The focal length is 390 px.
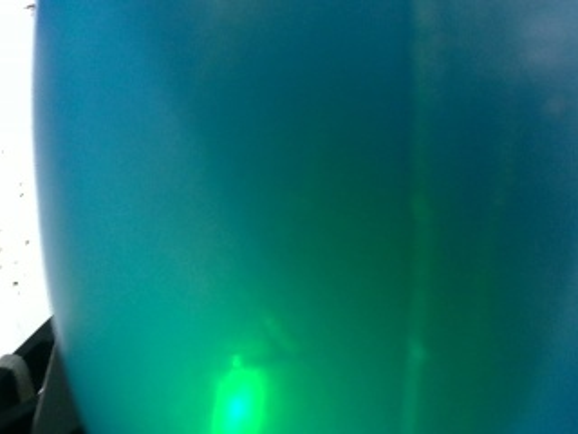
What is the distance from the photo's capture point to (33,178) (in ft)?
0.68

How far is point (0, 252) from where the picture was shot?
0.609 ft

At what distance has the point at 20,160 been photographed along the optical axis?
211 mm

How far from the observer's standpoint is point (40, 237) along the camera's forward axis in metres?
0.19

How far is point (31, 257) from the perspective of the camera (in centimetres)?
18.6

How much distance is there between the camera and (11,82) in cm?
23.7

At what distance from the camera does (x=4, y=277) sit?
0.18 metres
